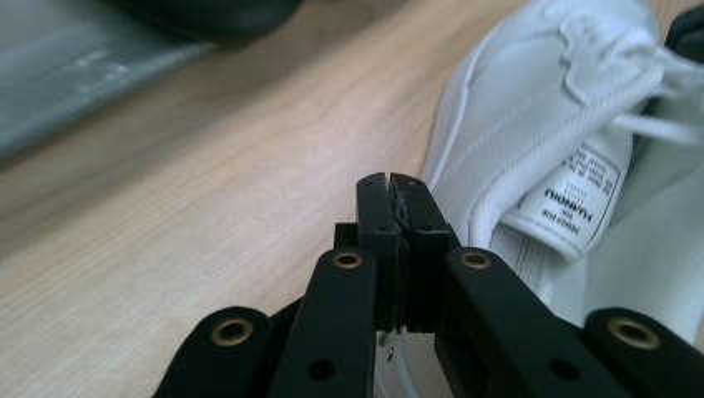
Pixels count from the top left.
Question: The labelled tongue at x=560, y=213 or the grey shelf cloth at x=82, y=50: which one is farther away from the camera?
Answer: the grey shelf cloth

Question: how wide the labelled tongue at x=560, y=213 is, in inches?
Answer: 1.1 in

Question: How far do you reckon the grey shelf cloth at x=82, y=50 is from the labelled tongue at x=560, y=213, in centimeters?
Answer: 21.9 cm

